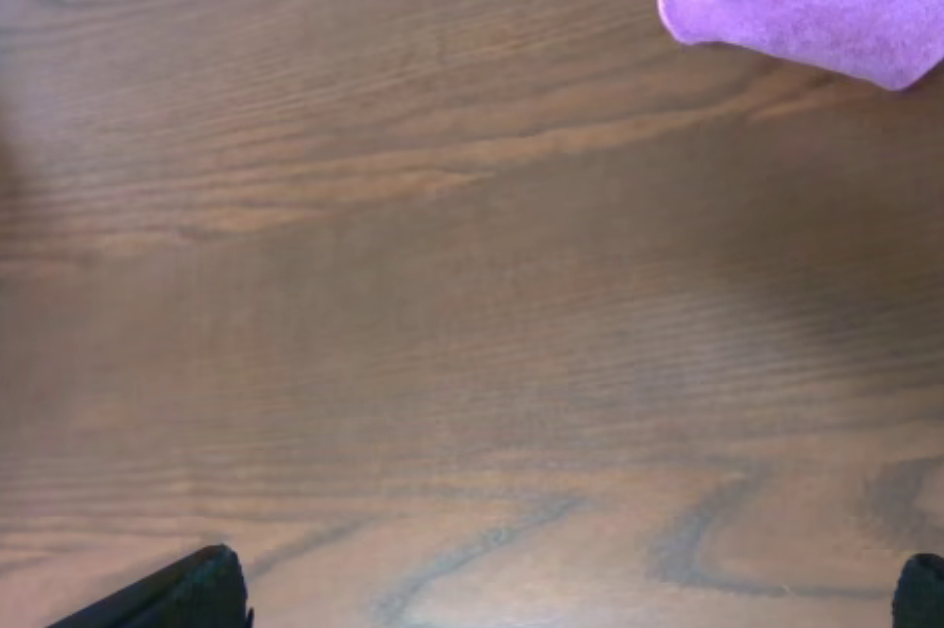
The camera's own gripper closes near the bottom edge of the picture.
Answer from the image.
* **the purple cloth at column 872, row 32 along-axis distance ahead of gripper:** 0.252 meters
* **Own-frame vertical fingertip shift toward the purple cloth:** Up
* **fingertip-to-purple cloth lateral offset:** Right: 0.134 meters
